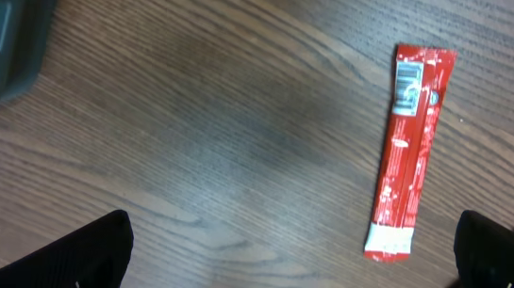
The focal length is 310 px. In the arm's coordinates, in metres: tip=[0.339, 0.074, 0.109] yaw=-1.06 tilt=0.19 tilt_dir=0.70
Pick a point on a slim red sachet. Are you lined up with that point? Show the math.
Slim red sachet: pixel (424, 63)
Going straight down, the gripper lands at: (294, 122)
Gap right in the picture ≈ 0.079 m
Gap up in the picture ≈ 0.041 m
Picture right, in the arm's axes = (cos(yaw), sin(yaw)) = (cos(-1.06), sin(-1.06)) = (0.489, -0.872)
Picture up, in the arm's axes = (-sin(yaw), cos(yaw)) = (0.872, 0.489)
Move = gap right × picture right + gap up × picture up = 0.079 × (0.489, -0.872) + 0.041 × (0.872, 0.489) = (0.074, -0.049) m
Goal = tip + move = (0.339, 0.074) + (0.074, -0.049) = (0.413, 0.025) m
Length of the move = √(0.074² + (-0.049)²) = 0.089 m
Lined up (within 0.02 m)? 0.089 ≥ 0.02, so no
